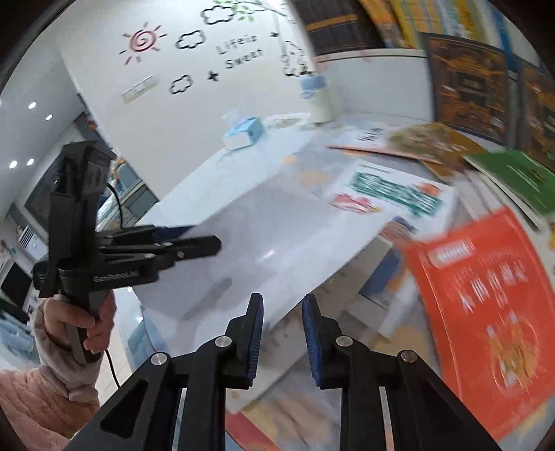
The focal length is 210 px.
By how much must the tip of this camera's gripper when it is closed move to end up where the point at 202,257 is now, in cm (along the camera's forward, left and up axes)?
(3.6, 6.4, 2.7)

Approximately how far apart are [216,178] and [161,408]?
52.3 centimetres

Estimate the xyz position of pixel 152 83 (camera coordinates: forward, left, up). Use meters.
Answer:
(0.918, 0.859, 1.091)

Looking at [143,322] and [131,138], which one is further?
[131,138]

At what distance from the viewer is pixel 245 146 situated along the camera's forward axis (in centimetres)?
57.7

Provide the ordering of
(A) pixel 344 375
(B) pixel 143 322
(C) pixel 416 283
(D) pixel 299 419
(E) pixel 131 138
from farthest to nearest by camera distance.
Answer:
(E) pixel 131 138 > (B) pixel 143 322 > (C) pixel 416 283 > (D) pixel 299 419 > (A) pixel 344 375

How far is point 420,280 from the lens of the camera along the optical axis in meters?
0.174

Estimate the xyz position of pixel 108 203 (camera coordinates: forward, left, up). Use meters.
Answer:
(1.441, 1.548, 0.381)

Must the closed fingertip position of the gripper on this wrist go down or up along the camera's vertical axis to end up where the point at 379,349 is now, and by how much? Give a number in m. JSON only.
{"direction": "down", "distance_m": 0.052}

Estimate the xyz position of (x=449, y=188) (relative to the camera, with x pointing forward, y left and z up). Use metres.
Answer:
(0.222, -0.237, 0.080)

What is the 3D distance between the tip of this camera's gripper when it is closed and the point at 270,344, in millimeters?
89

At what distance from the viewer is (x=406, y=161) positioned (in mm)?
286

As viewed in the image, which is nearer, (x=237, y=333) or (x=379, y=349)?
(x=237, y=333)

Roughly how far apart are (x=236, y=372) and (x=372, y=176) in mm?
312

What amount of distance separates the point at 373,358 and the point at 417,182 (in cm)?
28.1

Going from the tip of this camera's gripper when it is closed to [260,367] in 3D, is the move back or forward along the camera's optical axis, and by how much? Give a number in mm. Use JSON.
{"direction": "forward", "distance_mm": 52}

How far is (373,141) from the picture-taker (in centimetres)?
35.2

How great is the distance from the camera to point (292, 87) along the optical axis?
1.620m

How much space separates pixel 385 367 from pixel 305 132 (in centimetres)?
56.5

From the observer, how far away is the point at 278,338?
0.640 feet

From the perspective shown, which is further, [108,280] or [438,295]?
[438,295]

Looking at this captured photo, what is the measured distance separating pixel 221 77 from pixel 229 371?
181.9cm

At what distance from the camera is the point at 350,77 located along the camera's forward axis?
1.353ft

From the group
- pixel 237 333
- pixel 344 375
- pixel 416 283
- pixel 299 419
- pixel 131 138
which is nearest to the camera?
pixel 344 375

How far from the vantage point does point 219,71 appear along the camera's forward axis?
3.896 ft

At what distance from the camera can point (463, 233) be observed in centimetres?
17.8

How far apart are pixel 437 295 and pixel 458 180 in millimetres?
196
